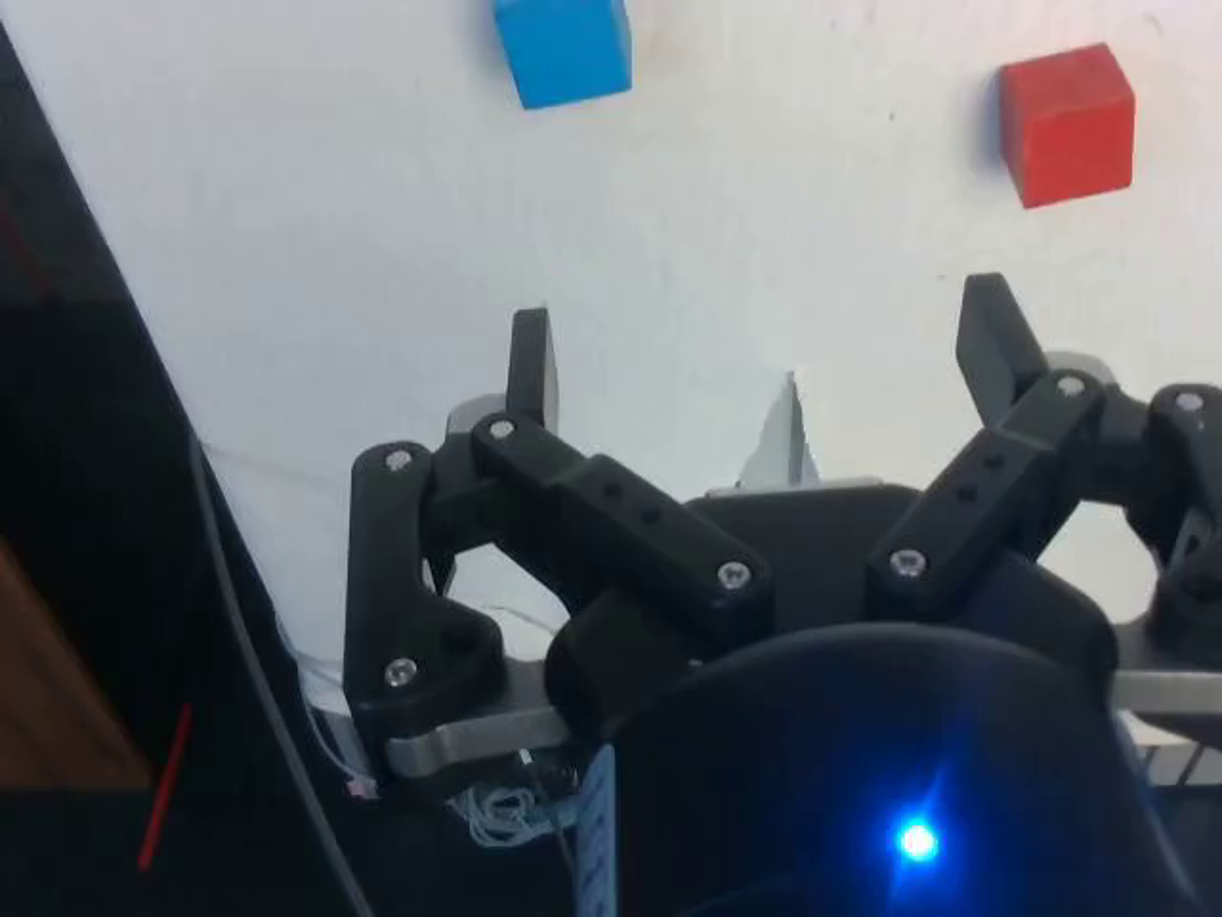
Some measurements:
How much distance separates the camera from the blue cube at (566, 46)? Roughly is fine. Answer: 497 mm
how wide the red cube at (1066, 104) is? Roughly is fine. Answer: 61 mm
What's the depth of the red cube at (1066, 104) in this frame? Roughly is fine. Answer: 517 mm
